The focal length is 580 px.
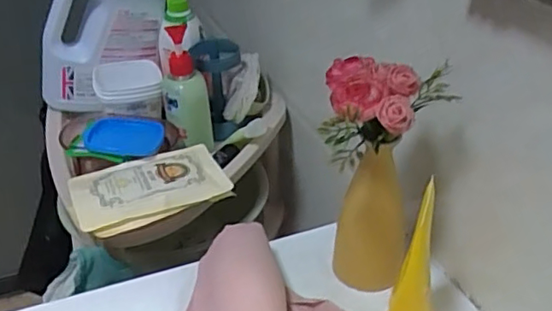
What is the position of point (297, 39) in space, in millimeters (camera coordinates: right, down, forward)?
(34, -182, 910)

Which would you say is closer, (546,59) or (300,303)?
(546,59)

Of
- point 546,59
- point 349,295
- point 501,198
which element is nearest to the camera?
point 546,59

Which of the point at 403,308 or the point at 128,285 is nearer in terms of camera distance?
the point at 403,308

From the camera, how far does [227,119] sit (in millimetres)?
861

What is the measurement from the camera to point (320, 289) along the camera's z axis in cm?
59.1

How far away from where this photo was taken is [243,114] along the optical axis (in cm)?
83.5

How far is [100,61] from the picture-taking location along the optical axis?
86.5cm

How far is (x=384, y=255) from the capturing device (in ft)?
2.021

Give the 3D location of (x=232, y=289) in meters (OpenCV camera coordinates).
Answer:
(-0.038, 0.119, 0.514)

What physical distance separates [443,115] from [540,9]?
0.173 metres

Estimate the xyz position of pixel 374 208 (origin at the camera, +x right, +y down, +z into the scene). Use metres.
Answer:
(0.099, 0.052, 0.576)

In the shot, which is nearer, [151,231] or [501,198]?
[501,198]

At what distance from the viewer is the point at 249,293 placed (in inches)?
19.91

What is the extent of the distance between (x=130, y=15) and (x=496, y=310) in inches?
24.59

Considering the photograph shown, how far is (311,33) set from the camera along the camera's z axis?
87.2 centimetres

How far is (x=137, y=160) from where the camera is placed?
72.9 cm

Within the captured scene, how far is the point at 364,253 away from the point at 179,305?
0.655ft

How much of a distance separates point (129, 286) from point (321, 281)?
196 millimetres

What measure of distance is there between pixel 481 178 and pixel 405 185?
0.446ft

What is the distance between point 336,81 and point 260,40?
54.0 cm

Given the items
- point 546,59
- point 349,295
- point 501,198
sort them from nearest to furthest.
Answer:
point 546,59 < point 501,198 < point 349,295

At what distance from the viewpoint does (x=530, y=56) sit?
1.427 feet
